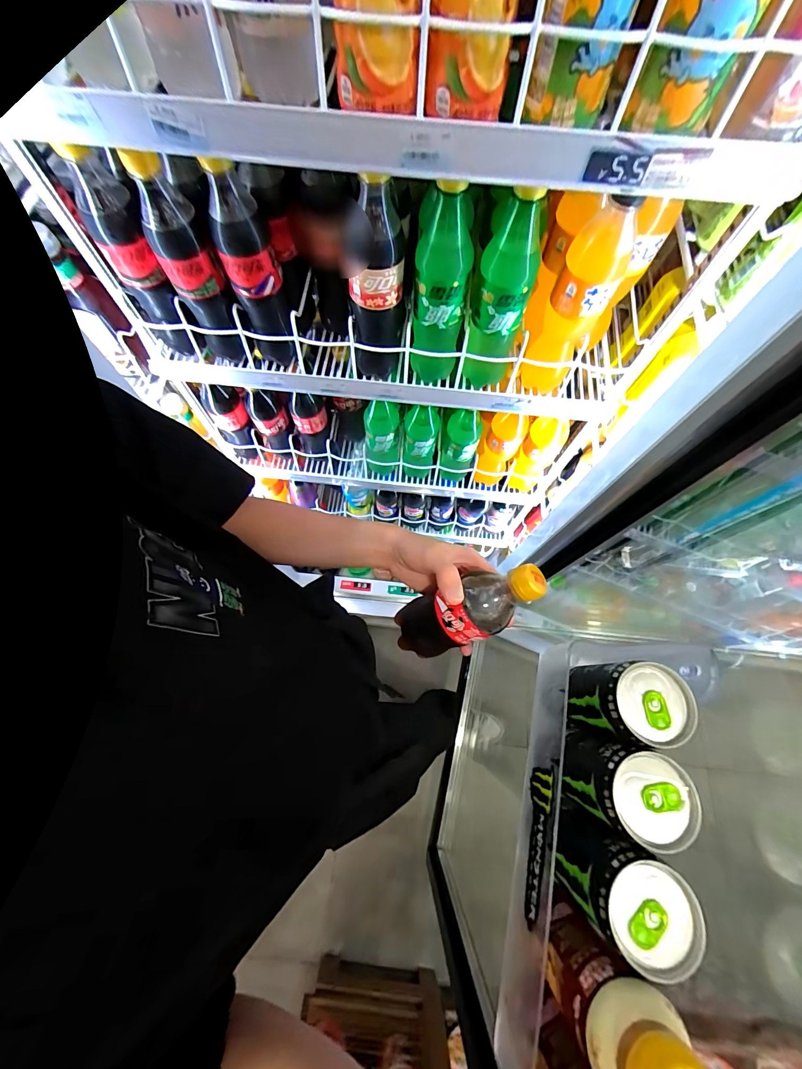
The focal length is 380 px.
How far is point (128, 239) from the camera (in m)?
0.42
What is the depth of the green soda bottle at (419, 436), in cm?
72.0
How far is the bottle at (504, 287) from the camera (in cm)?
45.6
